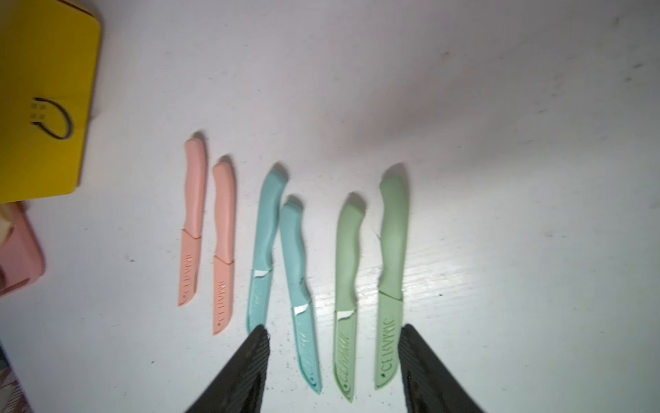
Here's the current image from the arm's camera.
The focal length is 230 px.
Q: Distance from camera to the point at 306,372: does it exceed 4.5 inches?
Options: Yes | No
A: Yes
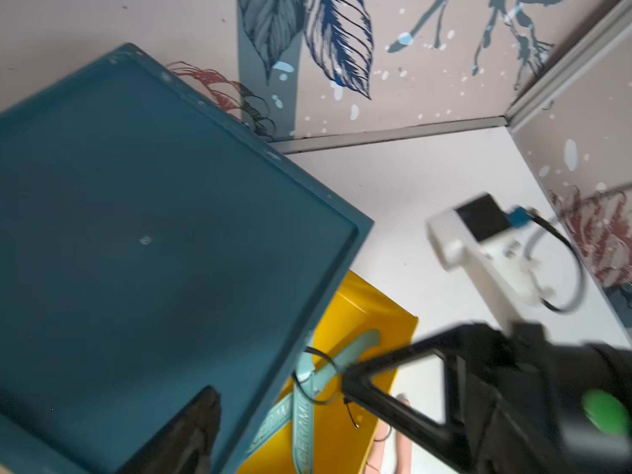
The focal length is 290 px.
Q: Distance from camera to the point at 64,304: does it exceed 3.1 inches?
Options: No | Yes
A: Yes
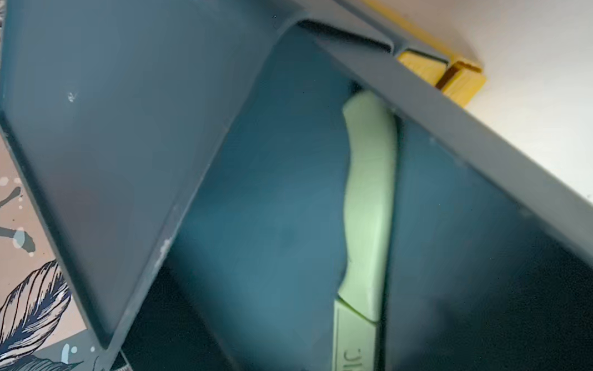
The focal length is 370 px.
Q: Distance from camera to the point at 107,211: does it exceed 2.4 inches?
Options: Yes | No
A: Yes
